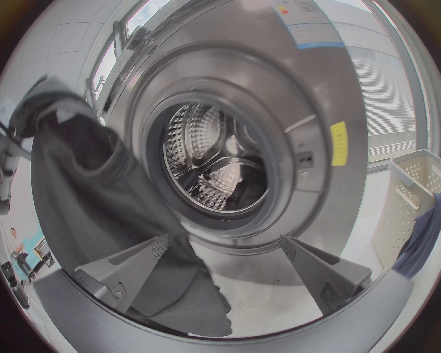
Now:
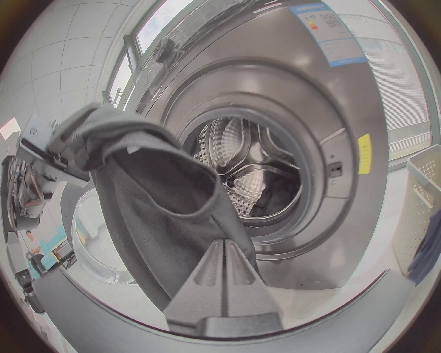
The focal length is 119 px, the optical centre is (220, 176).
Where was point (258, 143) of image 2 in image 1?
[233, 136]
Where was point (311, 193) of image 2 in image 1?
[279, 184]
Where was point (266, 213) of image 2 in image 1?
[239, 207]
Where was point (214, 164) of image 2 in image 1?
[190, 156]
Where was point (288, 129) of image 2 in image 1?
[252, 114]
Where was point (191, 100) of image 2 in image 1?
[159, 87]
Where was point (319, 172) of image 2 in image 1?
[286, 162]
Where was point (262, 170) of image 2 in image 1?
[238, 164]
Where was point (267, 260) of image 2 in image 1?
[240, 254]
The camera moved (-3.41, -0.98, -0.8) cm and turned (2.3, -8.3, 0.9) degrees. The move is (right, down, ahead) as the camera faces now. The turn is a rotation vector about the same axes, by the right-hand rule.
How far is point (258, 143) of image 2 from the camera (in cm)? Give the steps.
In image 1: (233, 136)
Lens distortion: small
With the camera's turn undone = (233, 136) rotated by (-2.3, 8.3, -0.9) degrees = (250, 140)
Shift in x = 250 − 258 = -8 px, too small to triangulate
Depth ≈ 44.9 cm
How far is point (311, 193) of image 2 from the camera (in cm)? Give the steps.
In image 1: (279, 184)
Lens distortion: too large to triangulate
Depth ≈ 16.4 cm
